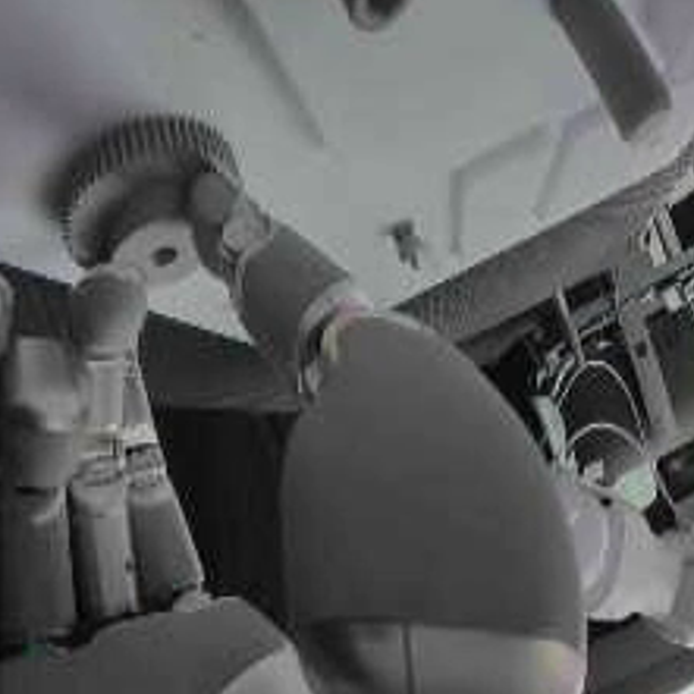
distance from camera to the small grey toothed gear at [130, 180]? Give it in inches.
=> 4.0in
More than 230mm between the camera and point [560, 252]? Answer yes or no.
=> yes
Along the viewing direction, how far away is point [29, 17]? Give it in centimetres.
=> 5.8cm
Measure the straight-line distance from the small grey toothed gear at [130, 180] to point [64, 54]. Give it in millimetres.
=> 36mm
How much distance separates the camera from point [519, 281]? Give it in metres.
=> 0.512m
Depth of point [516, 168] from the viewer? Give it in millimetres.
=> 204mm
